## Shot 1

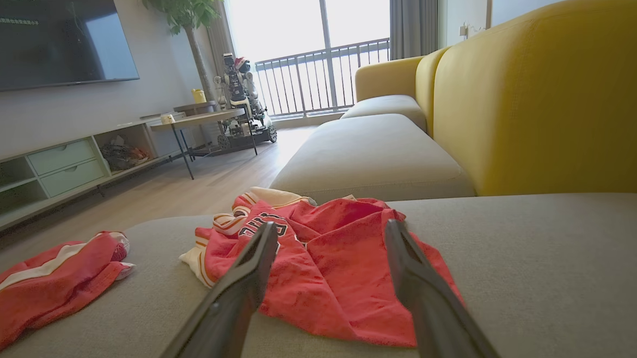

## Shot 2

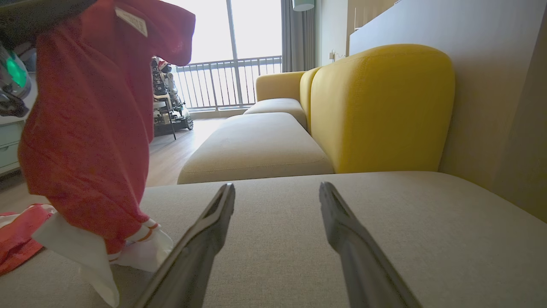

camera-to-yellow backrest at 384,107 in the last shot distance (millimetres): 568
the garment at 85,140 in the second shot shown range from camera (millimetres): 168
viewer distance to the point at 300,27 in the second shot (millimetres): 2977
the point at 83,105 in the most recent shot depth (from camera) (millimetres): 162
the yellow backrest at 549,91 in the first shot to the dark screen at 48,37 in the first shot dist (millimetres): 2752
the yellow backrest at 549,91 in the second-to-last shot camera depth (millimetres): 459
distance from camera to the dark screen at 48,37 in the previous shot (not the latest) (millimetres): 1801
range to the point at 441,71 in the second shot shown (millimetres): 510
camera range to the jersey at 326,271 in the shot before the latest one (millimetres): 282
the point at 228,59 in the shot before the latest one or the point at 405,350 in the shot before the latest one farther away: point at 228,59 in the shot before the latest one
